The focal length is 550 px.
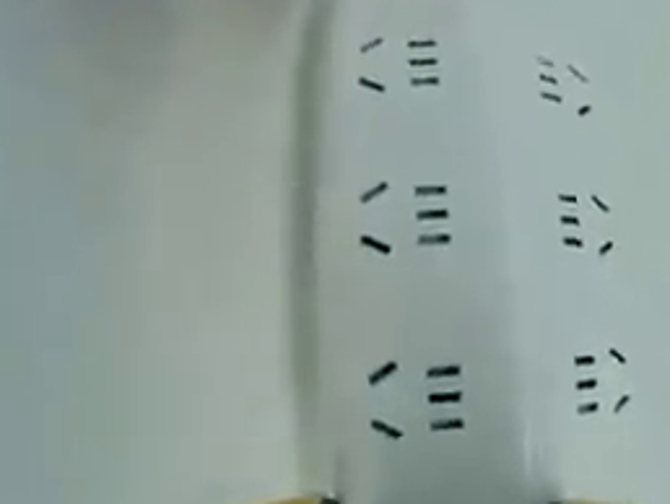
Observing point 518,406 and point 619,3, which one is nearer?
point 518,406

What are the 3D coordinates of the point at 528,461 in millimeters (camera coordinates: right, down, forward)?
(46, 51, 121)

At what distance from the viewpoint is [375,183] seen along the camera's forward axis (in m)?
0.143

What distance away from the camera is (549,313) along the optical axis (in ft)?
0.444

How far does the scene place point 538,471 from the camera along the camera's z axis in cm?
12.1

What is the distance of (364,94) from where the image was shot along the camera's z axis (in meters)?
0.149

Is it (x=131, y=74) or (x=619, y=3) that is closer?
(x=131, y=74)

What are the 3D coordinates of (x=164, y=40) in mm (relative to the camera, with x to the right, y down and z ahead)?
(-61, -71, 173)

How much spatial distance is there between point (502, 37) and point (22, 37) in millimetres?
168

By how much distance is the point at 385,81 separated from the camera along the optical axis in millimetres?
149

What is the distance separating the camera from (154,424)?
0.145 meters

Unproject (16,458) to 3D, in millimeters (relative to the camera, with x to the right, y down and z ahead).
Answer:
(-98, 59, 137)

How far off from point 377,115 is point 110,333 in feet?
0.320

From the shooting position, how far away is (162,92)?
0.553 ft

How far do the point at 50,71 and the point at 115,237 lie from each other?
0.067 meters

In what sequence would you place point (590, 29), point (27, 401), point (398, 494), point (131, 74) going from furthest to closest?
1. point (590, 29)
2. point (131, 74)
3. point (27, 401)
4. point (398, 494)

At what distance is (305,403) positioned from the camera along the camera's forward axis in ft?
0.500

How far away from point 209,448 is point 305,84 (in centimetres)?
11.6

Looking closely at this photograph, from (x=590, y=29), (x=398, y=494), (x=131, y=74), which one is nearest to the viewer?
(x=398, y=494)

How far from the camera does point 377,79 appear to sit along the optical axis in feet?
0.490

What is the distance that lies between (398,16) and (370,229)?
67 millimetres

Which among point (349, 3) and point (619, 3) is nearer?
point (349, 3)
